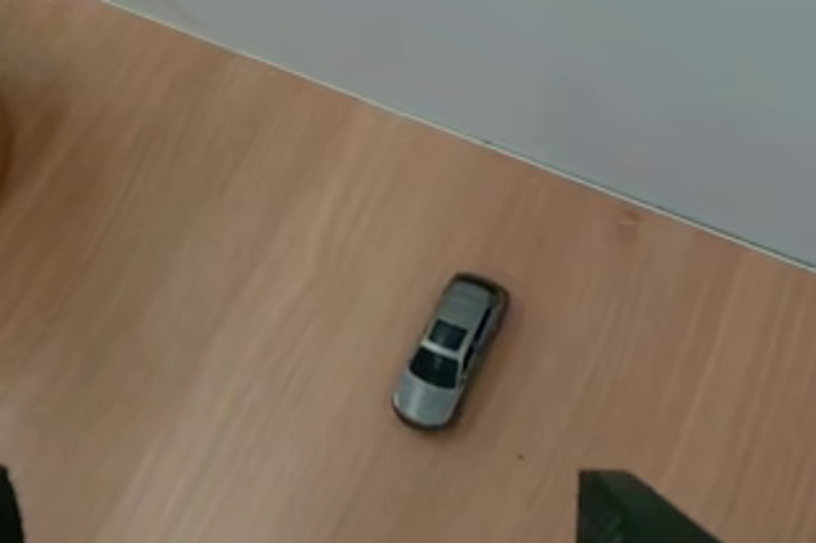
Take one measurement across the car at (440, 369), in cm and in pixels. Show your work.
Real size: about 6.7 cm
Edge pixels: (413, 428), (483, 276)
Apparent size = sqrt((483 - 413)^2 + (428 - 276)^2) = 167 px
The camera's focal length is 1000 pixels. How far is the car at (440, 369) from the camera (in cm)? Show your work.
Depth = focal length * real size / apparent size = 1000 * 6.7 / 167 = 40.1 cm
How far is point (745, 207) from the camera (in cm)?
39.2
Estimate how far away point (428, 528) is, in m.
0.385
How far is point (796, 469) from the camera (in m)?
0.375
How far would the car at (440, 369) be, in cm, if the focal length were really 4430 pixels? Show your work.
Depth = focal length * real size / apparent size = 4430 * 6.7 / 167 = 177.7 cm
